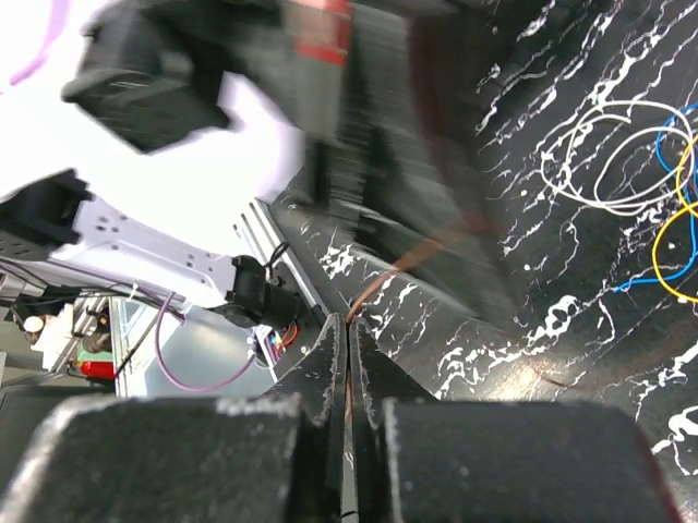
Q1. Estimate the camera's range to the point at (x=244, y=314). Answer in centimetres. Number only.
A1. 59.0

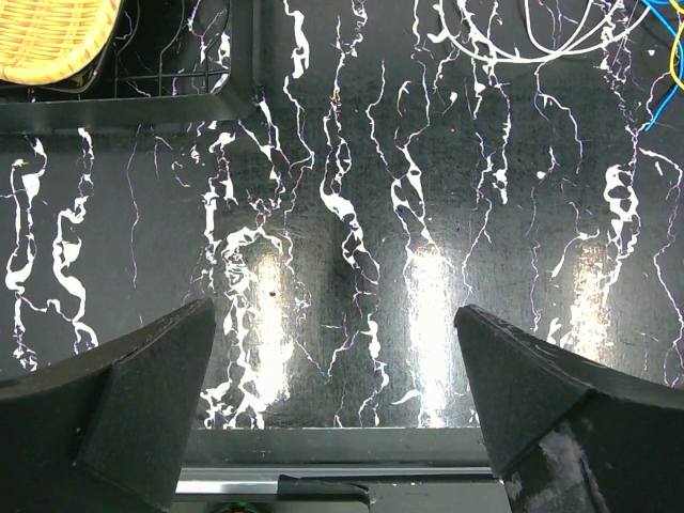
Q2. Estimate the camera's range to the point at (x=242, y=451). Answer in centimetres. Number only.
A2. 33.8

